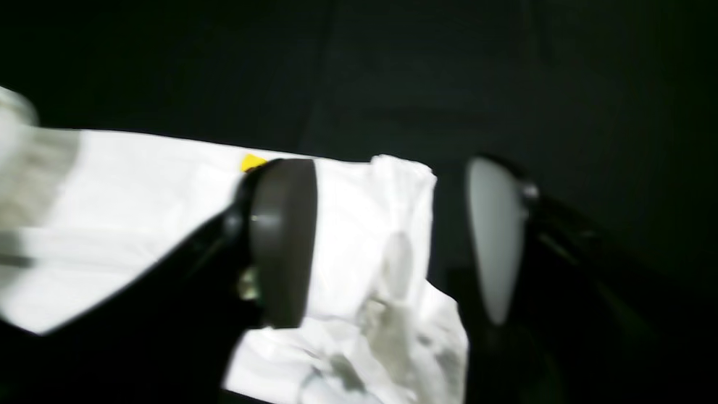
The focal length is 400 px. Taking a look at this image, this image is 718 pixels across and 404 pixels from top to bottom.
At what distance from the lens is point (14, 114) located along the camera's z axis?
0.406 metres

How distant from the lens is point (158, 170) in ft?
1.245

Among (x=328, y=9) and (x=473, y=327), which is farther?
(x=328, y=9)

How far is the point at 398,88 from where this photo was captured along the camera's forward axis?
0.396 metres

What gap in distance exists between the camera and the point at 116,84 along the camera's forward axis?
0.415 m

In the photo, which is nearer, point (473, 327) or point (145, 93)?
point (473, 327)

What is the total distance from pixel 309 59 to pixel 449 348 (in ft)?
1.026

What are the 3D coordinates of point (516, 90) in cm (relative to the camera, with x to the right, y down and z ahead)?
(15.9, -11.2, 38.2)

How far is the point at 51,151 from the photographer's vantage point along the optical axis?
39.1 centimetres

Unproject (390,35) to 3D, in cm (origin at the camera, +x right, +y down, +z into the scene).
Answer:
(3.4, -18.1, 42.1)

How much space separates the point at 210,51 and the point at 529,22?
345 mm

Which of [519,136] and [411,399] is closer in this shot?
[411,399]

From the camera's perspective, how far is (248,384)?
0.296m

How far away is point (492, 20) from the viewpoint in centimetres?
41.5

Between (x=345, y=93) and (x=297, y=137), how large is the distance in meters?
0.067

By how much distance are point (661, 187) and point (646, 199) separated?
0.067ft

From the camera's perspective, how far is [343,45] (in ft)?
1.378

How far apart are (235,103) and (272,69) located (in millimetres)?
53

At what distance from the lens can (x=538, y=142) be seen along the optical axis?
0.359m

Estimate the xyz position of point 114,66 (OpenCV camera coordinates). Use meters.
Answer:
(-0.251, -0.140, 0.423)

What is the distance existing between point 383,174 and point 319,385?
6.59 inches
